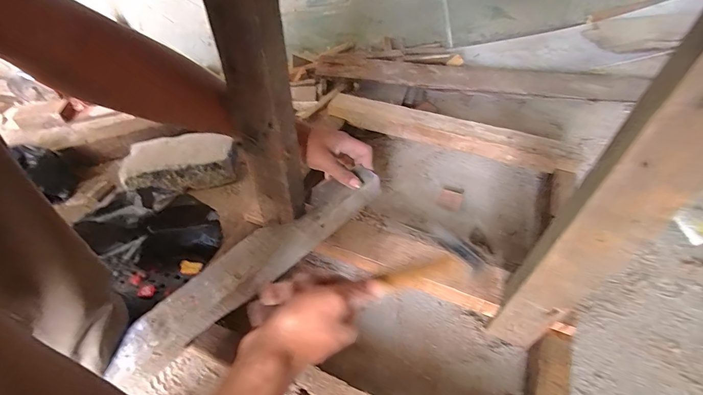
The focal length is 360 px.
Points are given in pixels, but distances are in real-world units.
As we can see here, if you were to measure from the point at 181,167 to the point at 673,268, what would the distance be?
0.873 meters

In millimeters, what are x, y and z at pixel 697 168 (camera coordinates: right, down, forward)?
(228, -19, 235)

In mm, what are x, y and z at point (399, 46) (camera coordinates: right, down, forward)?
(136, -428, 1009)

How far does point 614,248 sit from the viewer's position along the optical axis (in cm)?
30.9

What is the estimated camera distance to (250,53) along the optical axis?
1.135 feet

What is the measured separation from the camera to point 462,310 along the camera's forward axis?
541 mm

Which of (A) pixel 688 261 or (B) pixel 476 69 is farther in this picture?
(B) pixel 476 69

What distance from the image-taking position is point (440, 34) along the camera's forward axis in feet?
3.645

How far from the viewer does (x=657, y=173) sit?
250mm

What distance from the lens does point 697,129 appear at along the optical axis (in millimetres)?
224

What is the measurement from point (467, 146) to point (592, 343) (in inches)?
14.82

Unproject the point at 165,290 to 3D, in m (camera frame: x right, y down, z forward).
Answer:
(-0.266, 0.133, 0.511)

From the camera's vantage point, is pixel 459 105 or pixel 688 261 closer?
pixel 688 261

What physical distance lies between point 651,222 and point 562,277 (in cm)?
10.6

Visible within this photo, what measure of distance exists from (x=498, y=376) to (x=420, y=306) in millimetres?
136

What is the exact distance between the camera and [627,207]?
27.8 centimetres

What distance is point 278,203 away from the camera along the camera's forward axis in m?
0.492

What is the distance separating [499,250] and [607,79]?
649mm

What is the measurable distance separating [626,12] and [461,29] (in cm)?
58.5

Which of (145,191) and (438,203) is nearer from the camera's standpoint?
(145,191)

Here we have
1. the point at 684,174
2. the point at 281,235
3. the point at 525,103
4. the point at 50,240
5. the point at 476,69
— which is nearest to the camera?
the point at 684,174

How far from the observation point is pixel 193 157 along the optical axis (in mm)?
685

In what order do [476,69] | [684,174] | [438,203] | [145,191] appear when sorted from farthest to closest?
[476,69] > [438,203] > [145,191] > [684,174]
